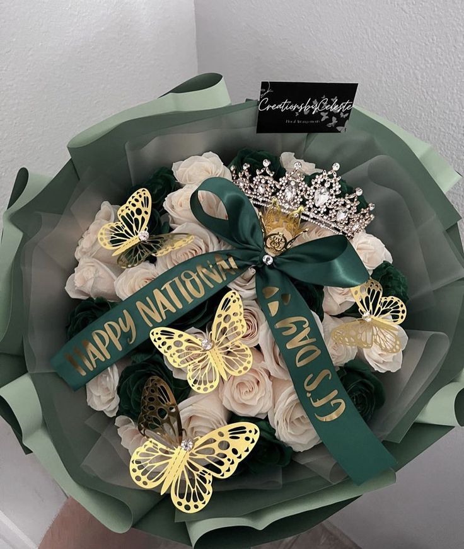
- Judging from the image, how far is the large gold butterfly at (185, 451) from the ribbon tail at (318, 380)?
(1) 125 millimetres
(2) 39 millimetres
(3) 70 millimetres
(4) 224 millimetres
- 1
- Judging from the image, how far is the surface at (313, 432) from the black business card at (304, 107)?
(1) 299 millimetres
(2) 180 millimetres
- 1
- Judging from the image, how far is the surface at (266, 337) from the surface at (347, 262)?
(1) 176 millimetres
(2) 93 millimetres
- 2
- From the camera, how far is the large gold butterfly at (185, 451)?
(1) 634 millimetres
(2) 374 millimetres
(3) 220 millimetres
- 1
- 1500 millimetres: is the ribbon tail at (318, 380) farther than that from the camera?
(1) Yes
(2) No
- 2
